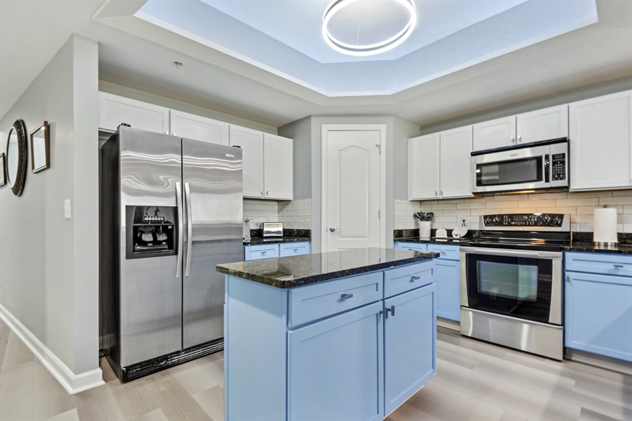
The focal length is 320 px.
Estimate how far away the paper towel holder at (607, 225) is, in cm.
271.5
